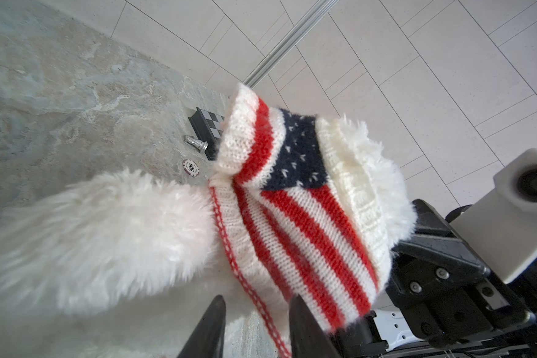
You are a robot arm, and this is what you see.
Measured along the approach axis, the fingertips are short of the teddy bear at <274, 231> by 2.5 cm.
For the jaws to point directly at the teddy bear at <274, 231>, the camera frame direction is up.
